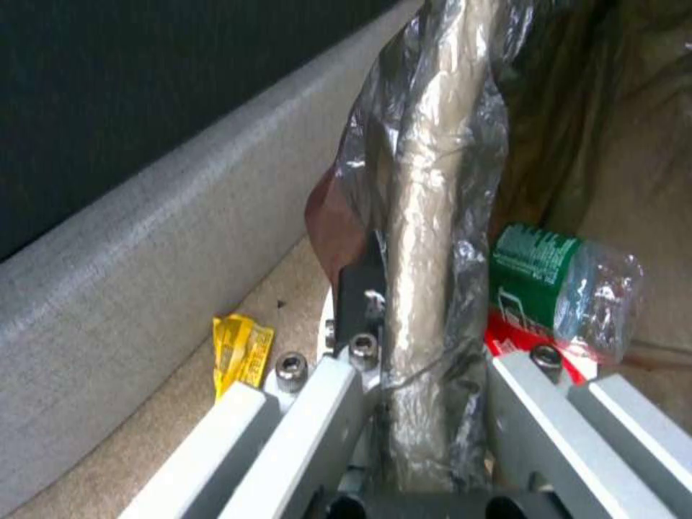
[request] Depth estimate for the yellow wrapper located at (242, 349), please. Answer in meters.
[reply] 0.389 m
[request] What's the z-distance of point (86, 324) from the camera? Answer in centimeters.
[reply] 27.5 cm
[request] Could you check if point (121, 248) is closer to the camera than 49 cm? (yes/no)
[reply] yes
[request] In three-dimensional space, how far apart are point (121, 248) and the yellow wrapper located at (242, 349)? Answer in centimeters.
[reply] 16.0 cm
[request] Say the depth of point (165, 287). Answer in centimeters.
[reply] 31.5 cm
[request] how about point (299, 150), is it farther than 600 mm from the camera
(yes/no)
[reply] no
